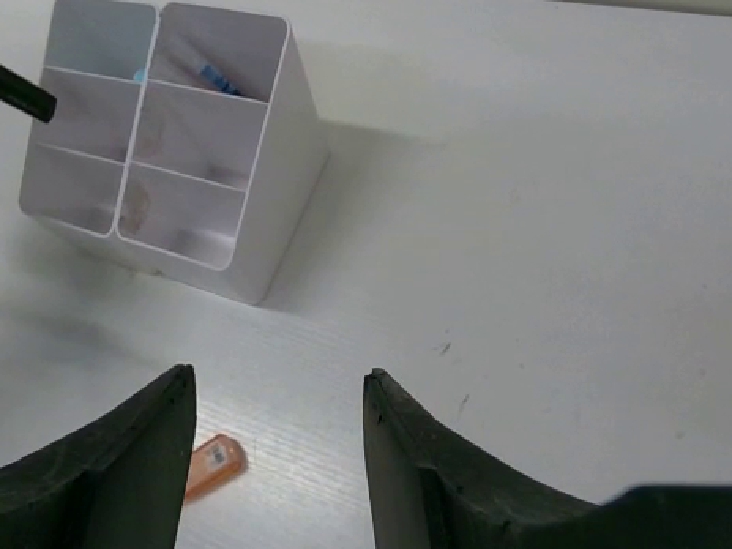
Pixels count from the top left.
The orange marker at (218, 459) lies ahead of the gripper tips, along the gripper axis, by 10.1 centimeters.
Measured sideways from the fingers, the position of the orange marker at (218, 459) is 4.9 centimeters left.
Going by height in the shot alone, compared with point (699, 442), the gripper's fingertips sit higher.
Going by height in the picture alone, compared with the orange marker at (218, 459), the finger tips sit higher.
